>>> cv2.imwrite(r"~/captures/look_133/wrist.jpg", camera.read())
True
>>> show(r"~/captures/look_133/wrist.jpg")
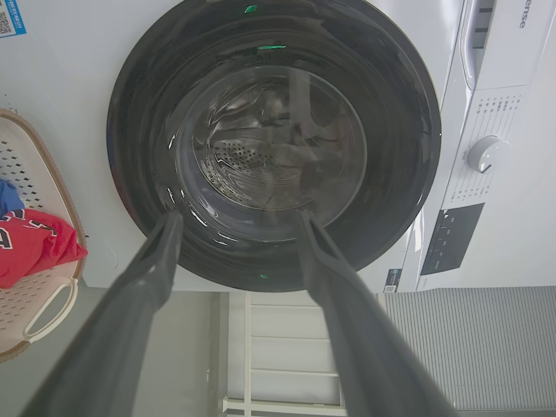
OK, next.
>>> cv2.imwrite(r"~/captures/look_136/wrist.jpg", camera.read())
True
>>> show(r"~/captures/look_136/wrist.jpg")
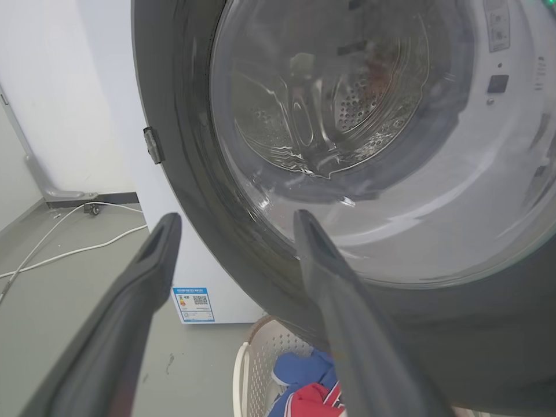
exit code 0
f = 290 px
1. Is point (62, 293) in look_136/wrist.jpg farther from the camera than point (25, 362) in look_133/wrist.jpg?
Yes.
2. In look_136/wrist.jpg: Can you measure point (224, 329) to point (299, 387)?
~0.244 metres.
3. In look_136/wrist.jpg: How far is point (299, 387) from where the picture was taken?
~0.436 metres.
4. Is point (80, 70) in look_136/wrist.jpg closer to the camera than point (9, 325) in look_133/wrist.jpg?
No.
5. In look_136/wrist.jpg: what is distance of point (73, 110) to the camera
~0.896 metres.
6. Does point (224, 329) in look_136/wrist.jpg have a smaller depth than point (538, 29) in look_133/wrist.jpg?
No.
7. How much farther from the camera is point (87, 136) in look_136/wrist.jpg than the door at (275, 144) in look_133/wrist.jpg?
0.466 metres.
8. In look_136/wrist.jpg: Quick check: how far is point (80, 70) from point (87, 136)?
~0.228 metres.
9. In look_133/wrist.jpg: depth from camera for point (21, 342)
~0.346 metres.
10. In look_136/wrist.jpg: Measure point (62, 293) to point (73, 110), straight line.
~0.610 metres.
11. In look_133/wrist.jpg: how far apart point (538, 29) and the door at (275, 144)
~0.386 metres.
